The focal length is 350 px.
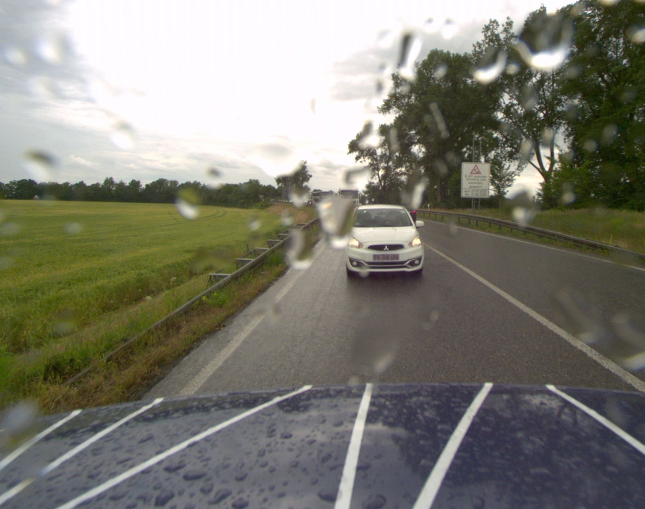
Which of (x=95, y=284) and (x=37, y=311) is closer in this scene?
(x=37, y=311)

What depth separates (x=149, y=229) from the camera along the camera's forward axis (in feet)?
112

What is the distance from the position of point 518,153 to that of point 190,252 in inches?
2171

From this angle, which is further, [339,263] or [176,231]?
[176,231]

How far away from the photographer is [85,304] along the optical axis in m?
8.76

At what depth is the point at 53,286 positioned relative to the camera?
10.6 m

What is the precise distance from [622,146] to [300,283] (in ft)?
171

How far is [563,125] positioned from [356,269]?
58214 mm

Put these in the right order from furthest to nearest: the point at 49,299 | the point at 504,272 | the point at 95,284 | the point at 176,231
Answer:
the point at 176,231 → the point at 95,284 → the point at 49,299 → the point at 504,272

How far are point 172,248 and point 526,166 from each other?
171 ft

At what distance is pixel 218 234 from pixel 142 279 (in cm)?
1862

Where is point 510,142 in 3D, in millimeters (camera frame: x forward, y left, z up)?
(49923, -29750, 17463)

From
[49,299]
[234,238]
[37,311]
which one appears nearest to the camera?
[37,311]

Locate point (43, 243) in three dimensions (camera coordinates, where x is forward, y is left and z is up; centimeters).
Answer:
(2218, 1525, 81)

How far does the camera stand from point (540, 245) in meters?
11.6

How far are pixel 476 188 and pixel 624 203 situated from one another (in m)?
25.7

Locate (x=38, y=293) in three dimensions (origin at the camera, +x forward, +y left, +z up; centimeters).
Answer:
(986, 678, -84)

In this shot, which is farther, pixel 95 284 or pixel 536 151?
pixel 536 151

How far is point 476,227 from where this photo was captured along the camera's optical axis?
19.3 meters

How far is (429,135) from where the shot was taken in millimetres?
53039

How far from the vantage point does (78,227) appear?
36.5m

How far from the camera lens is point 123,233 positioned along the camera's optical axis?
29.8 metres

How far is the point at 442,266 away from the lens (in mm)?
8572
